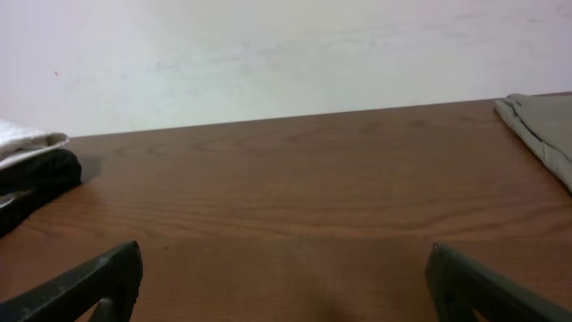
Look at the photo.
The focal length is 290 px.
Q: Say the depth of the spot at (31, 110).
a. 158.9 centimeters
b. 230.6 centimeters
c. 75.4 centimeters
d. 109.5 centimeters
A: c
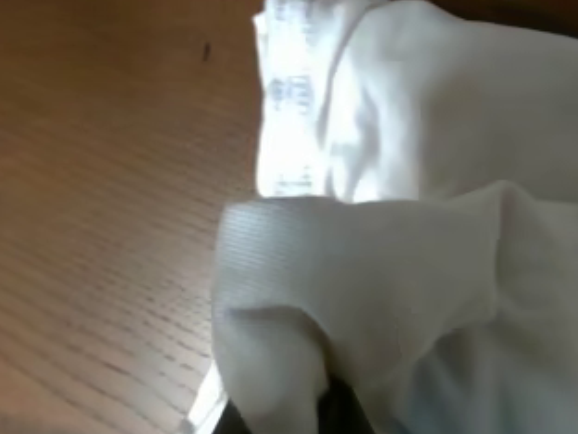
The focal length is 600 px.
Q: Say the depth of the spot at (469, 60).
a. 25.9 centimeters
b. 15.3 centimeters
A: b
